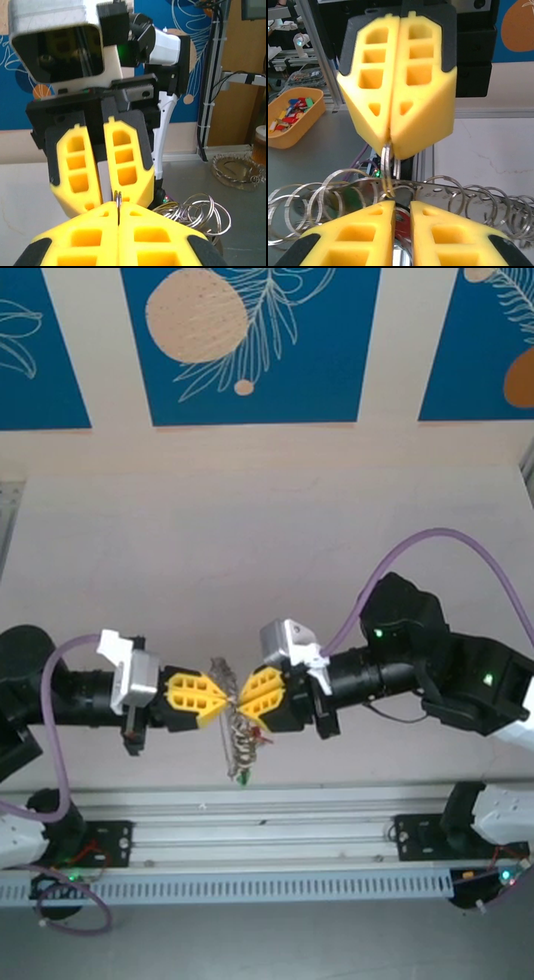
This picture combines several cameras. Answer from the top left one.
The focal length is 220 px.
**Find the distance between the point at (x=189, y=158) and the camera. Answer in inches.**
32.4 in

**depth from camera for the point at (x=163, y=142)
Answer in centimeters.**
49.4 cm

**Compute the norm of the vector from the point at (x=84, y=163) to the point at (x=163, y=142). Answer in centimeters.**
37.9 cm

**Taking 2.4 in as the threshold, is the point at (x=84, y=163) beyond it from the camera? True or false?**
True

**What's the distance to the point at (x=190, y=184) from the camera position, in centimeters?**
69.8 cm

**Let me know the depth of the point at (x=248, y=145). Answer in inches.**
35.7 in

